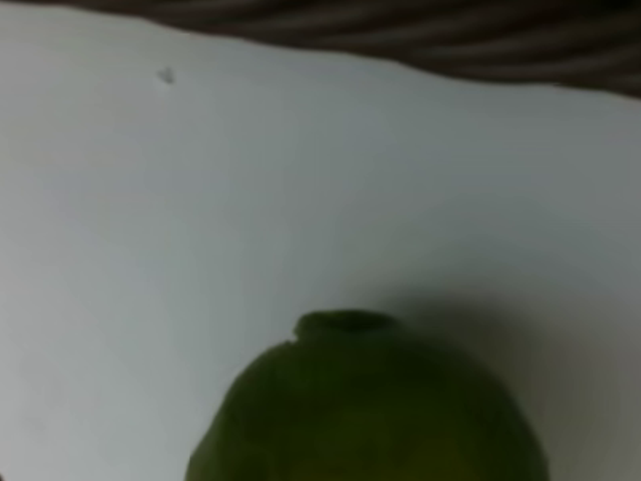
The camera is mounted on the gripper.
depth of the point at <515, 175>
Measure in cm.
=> 19.5
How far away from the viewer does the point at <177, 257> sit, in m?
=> 0.201
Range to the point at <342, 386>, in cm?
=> 14.3
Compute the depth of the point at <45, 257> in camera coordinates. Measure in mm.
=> 204
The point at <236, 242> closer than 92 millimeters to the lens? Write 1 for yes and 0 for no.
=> 0
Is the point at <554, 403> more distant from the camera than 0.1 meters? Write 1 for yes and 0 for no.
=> 1
